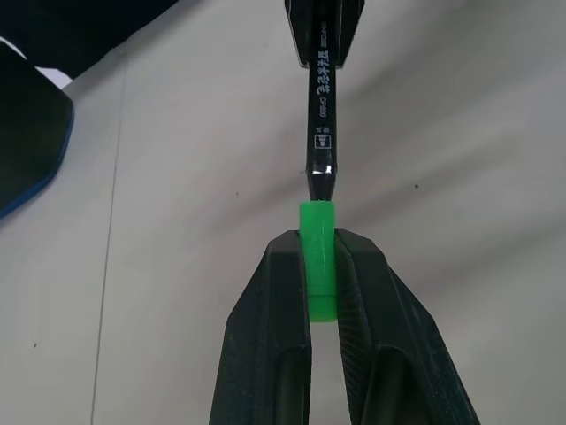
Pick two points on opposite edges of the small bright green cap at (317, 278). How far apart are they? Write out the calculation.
Actual size ≈ 3.2 cm
Opposite edges: (316, 201), (319, 321)
Size in the image = √((319 - 316)² + (321 - 201)²) = 120 px
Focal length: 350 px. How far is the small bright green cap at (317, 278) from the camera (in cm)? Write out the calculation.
Depth = focal length × actual size / size in the image = 350 × 3.2 / 120 = 9.3 cm
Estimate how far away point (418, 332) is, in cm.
6.3
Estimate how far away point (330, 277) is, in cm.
8.9
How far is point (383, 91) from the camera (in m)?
0.214
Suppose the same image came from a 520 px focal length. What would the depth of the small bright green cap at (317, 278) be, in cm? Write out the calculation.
Depth = focal length × actual size / size in the image = 520 × 3.2 / 120 = 13.9 cm
